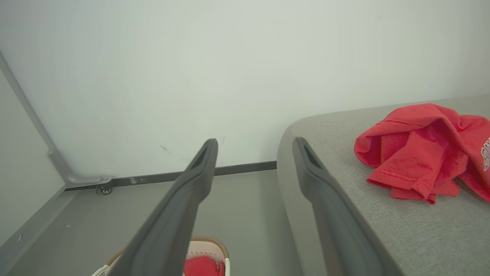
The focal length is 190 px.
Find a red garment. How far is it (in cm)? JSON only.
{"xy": [424, 147], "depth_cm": 22.9}
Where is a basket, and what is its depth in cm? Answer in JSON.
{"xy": [204, 245], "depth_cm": 50.0}
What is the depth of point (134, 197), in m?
0.865
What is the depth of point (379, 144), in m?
0.293
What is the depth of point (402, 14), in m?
0.587
